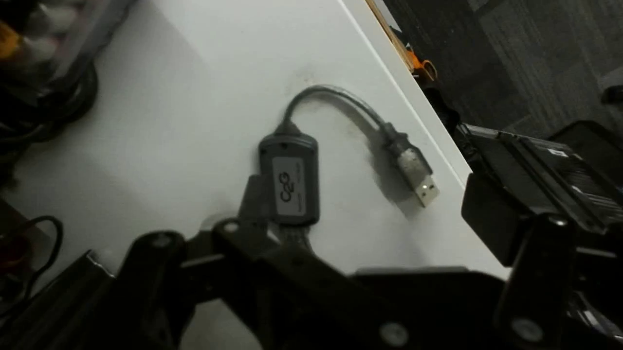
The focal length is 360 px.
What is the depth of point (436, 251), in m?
0.22
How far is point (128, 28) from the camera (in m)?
0.18
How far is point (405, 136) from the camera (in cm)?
18.7
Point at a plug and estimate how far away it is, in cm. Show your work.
Position in the image: (407, 158)
Edges: (398, 169), (421, 153)
Size in the image = √((421 − 398)² + (169 − 153)²) = 28 px
Physical size ≈ 1.5 cm
Depth = focal length × physical size ÷ size in the image = 360 × 1.5 ÷ 28 = 19.3 cm
